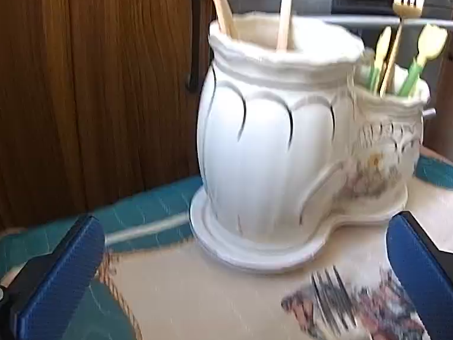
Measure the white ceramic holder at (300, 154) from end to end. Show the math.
Actual size ≈ 15.5 cm
Edges: (290, 268), (324, 23)
Apparent size = √((324 − 290)² + (268 − 23)²) = 247 px
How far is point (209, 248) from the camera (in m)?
0.225
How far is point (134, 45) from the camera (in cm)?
43.5
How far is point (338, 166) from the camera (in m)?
0.196
